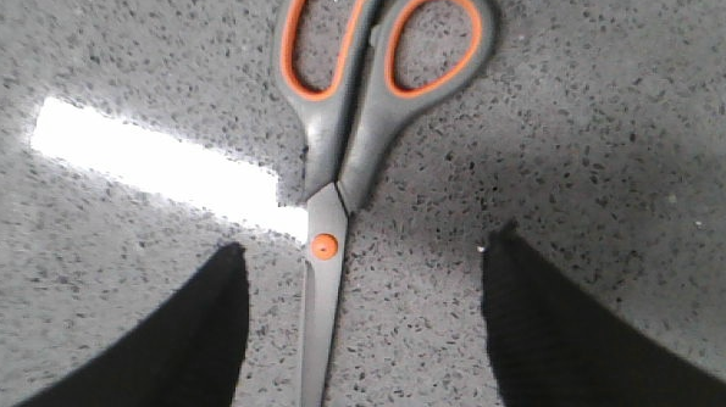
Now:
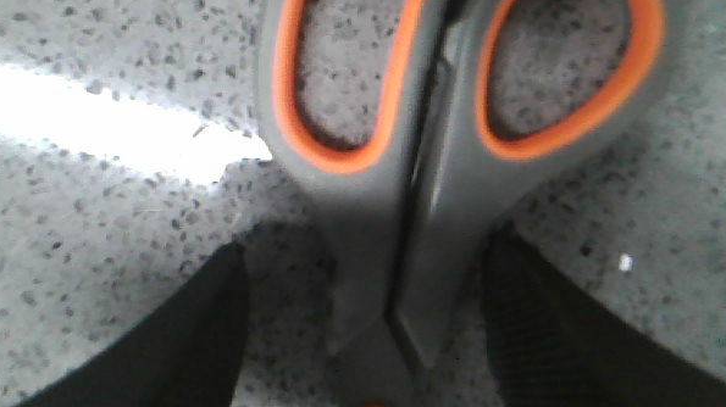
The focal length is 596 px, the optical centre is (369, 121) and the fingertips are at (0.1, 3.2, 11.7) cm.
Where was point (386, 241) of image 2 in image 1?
[335, 140]
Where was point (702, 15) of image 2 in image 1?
[515, 30]
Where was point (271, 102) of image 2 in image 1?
[279, 62]
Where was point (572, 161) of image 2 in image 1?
[436, 99]
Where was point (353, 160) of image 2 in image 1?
[320, 95]
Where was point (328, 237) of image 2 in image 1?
[305, 135]
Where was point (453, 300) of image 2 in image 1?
[370, 174]
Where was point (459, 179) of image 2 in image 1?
[375, 107]
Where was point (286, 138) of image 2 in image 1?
[285, 80]
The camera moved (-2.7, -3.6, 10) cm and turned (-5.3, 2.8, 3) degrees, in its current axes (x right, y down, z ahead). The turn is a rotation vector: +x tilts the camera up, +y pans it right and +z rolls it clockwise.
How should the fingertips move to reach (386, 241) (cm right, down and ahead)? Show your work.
In image 1: (335, 140)
Lens distortion: small
Corrected for the turn = (335, 140) rotated by (5.3, -2.8, -3) degrees = (305, 87)
Disparity in y = 87 - 241 = -154 px
Pixels from centre = 87 - 121 = -34 px
Depth = (focal length · move down - pixels from centre · move ahead) / disparity = (596 · (-3.6) - (-34) · 10) / (-154) = (-2145.6 - (-340)) / (-154) = -1805.6 / (-154) = 11.7 cm
Right of the camera = (x - centre x) · depth / focal length = (386 - 369) · 11.7 / 596 = 0.3 cm
Down from the camera = (y - centre y) · depth / focal length = (241 - 121) · 11.7 / 596 = 2.4 cm
Offset = (right, down, depth) - fingertips = (0.3, 2.4, 11.7) - (0.1, 3.2, 11.7) = (0.2, -0.8, 0.0) cm
Between the fingers? yes
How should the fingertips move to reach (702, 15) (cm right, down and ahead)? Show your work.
In image 1: (515, 30)
Lens distortion: small
Corrected for the turn = (515, 30) rotated by (5.3, -2.8, -3) degrees = (481, -33)
Disparity in x = 481 - 702 = -221 px
Pixels from centre = 481 - 369 = 112 px
Depth = (focal length · move right - pixels from centre · move ahead) / disparity = (596 · (-2.7) - 112 · 10) / (-221) = (-1609.2 - 1120) / (-221) = -2729.2 / (-221) = 12.3 cm
Right of the camera = (x - centre x) · depth / focal length = (702 - 369) · 12.3 / 596 = 6.9 cm
Down from the camera = (y - centre y) · depth / focal length = (15 - 121) · 12.3 / 596 = -2.2 cm
Offset = (right, down, depth) - fingertips = (6.9, -2.2, 12.3) - (0.1, 3.2, 11.7) = (6.8, -5.4, 0.6) cm
Between the fingers? no
